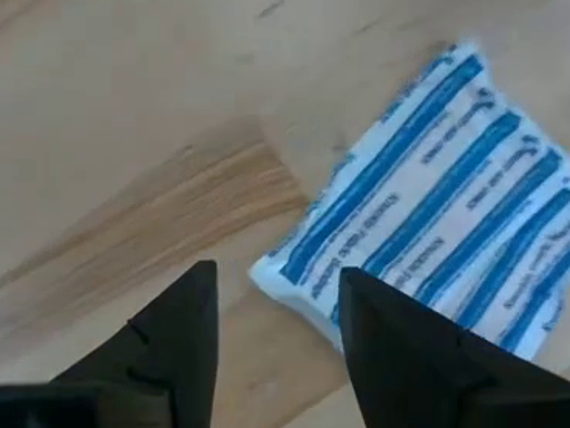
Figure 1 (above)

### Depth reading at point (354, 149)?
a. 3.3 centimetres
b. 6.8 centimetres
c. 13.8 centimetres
c.

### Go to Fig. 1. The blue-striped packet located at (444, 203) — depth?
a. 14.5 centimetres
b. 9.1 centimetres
a.

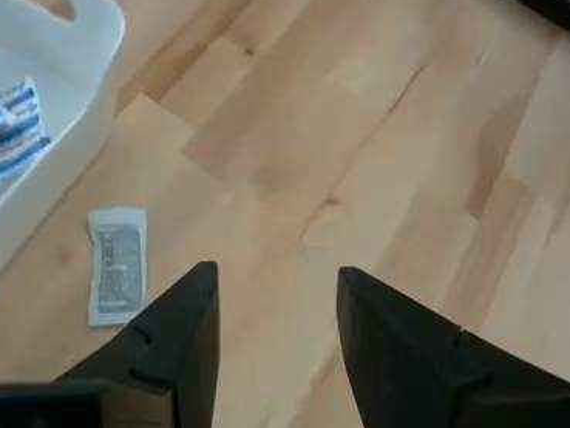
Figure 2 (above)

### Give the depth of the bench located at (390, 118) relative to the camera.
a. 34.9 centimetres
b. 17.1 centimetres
a.

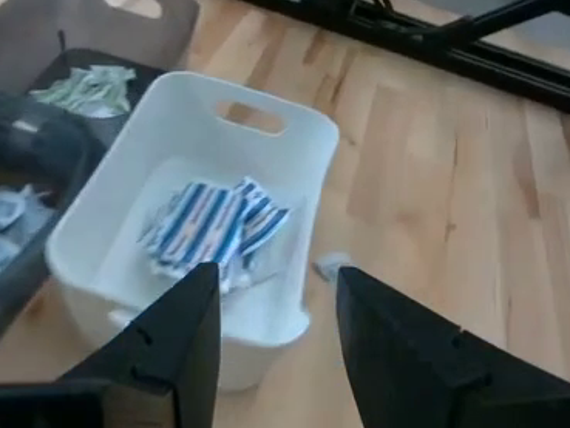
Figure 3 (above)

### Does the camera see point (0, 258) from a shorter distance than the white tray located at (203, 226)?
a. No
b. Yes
b.

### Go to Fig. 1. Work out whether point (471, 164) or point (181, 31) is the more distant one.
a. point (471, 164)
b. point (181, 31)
a.

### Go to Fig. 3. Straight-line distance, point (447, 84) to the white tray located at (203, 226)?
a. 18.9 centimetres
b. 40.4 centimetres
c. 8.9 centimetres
b.

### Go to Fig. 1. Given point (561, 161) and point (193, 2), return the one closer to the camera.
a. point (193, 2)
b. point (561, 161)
a.

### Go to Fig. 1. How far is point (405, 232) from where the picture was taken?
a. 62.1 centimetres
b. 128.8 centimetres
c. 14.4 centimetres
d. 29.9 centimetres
c.

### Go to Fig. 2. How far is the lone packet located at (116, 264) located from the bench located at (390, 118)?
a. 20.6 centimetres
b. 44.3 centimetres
a.

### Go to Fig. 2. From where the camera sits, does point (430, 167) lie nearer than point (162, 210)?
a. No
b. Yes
a.

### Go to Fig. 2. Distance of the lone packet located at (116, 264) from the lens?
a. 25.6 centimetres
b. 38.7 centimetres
a.

